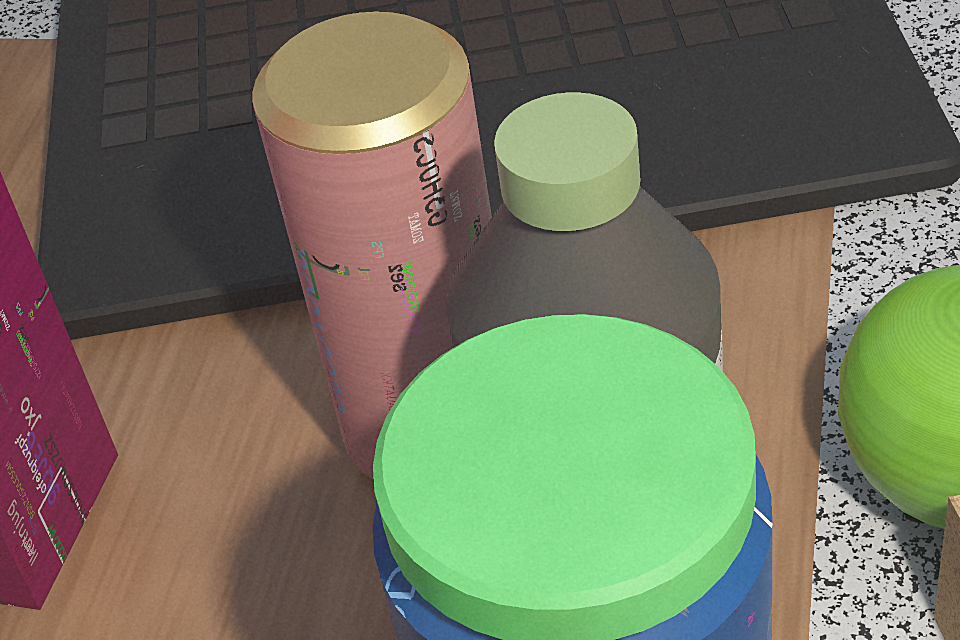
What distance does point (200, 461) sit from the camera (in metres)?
0.51

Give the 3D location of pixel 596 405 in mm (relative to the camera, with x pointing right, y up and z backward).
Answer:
(22, -16, -316)

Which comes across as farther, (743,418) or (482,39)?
(482,39)

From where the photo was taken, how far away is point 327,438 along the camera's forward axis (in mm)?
506

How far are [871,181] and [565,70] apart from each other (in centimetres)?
11.9

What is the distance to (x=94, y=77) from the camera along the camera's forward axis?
0.63 metres

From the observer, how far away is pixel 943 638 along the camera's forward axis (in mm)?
433

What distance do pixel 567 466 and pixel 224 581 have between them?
0.19m

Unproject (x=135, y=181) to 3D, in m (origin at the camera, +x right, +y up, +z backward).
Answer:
(-0.118, 0.048, -0.584)

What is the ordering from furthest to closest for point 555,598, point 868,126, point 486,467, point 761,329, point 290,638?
point 868,126 > point 761,329 > point 290,638 > point 486,467 > point 555,598

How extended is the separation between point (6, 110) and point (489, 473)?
0.40 metres

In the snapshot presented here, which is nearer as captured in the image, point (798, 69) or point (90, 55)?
point (798, 69)

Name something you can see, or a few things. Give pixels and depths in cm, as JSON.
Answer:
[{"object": "jar", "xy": [573, 491], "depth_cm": 30.3}]

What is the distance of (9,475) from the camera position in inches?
17.71

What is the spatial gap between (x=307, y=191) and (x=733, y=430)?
0.464ft

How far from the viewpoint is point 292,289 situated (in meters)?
0.54

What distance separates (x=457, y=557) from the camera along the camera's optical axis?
29.6 cm

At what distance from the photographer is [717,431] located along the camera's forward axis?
309 millimetres
